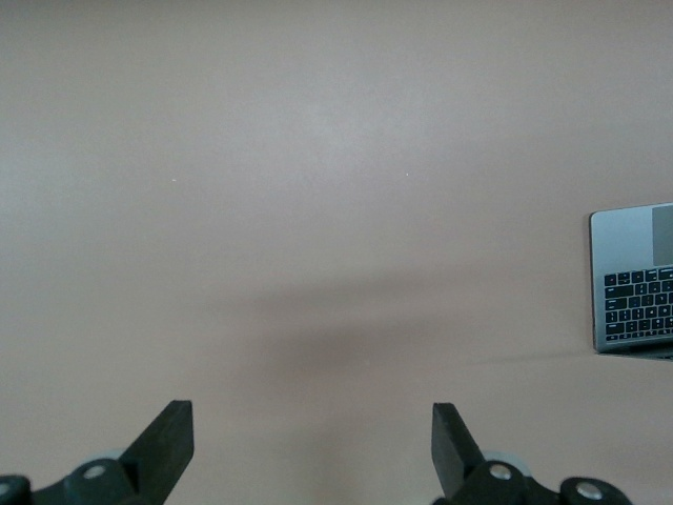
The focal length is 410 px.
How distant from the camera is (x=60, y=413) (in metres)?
0.627

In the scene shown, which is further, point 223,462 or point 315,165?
point 223,462

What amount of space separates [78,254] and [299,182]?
1.113ft

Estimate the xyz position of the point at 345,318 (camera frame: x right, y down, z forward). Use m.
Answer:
(0.008, 0.089, 0.598)

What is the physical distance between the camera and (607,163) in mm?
559

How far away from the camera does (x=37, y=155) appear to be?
566mm

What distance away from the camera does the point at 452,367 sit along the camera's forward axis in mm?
607

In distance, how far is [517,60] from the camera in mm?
539

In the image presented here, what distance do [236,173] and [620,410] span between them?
671mm

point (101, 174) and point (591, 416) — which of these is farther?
point (591, 416)

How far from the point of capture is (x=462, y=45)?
537 millimetres

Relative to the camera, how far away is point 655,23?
1.739 ft

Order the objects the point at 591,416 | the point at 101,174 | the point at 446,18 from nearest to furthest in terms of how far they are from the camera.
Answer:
1. the point at 446,18
2. the point at 101,174
3. the point at 591,416

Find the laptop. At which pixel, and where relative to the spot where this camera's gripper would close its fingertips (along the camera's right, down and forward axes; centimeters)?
[634,279], offset (43.3, -3.0, 41.5)

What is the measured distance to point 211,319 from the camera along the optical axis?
1.971ft

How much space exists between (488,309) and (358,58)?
396 mm

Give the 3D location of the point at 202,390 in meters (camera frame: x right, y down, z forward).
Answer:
(-0.209, 0.204, 0.618)

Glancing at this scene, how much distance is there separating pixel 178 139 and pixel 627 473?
2.744ft
